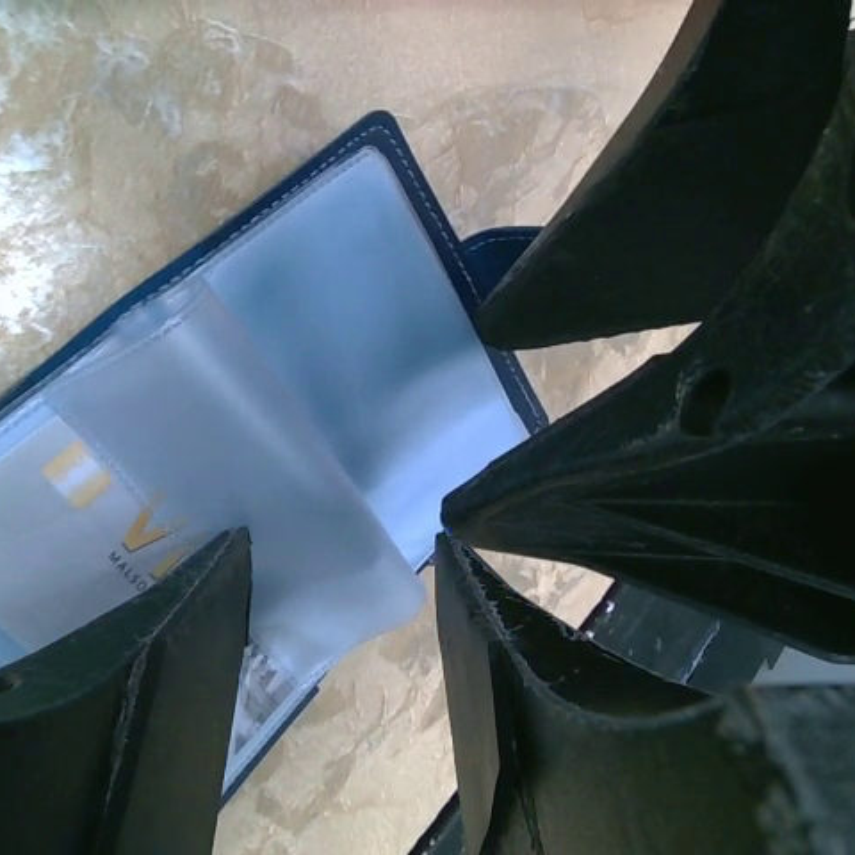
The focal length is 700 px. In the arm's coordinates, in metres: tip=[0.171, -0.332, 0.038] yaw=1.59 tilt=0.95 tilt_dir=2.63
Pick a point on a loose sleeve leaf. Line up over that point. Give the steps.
Loose sleeve leaf: pixel (260, 480)
Going straight down, the gripper lands at: (314, 539)
Error right in the image ≈ -0.013 m
Error up in the image ≈ 0.014 m
Image right, in the arm's axes = (cos(yaw), sin(yaw)) = (cos(1.59), sin(1.59)) = (-0.019, 1.000)
Image up, in the arm's axes = (-sin(yaw), cos(yaw)) = (-1.000, -0.019)
Move = error right * image right + error up * image up = -0.013 * (-0.019, 1.000) + 0.014 * (-1.000, -0.019) = (-0.014, -0.013) m
New position = tip + move = (0.171, -0.332) + (-0.014, -0.013) = (0.157, -0.345) m
Length of the move = sqrt((-0.014)^2 + (-0.013)^2) = 0.019 m
Lined up before moving (within 0.02 m)? 0.019 < 0.02, so yes
